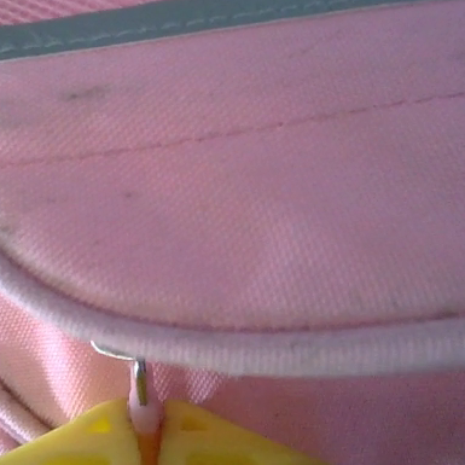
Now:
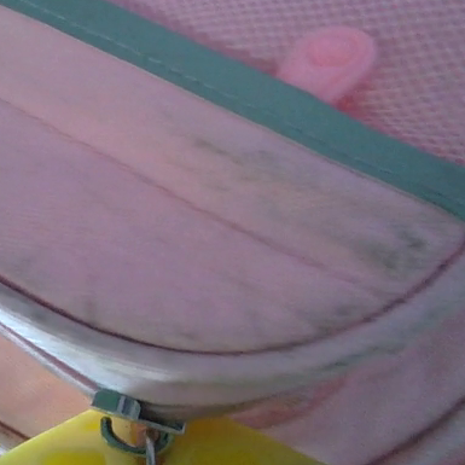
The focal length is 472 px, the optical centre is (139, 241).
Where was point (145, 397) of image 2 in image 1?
moved
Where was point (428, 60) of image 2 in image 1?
out of view
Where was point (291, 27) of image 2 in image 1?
out of view
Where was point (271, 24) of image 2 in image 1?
out of view
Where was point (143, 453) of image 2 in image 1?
on the gripper
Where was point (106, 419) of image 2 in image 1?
on the gripper
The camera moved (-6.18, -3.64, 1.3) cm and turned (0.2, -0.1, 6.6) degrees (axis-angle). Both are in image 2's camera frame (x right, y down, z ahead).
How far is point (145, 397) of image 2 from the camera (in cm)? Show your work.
Match in image 1: it moved, so can't triangulate
Depth by eye ≈ 7.3 cm
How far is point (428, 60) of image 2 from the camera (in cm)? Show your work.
Match in image 1: out of view, so can't triangulate
Depth by eye ≈ 8.8 cm
